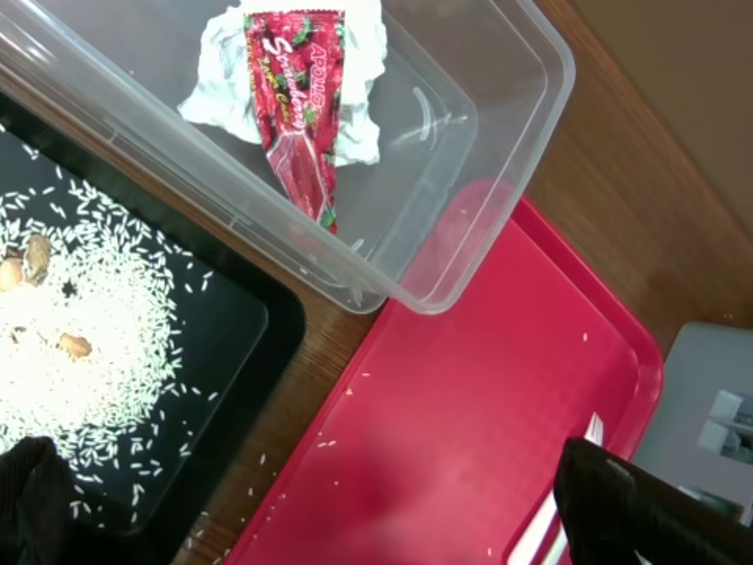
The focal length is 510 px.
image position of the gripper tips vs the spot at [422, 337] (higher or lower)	lower
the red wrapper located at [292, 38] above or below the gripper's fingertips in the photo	above
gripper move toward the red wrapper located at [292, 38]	1 centimeter to the left, 7 centimeters up and 25 centimeters forward
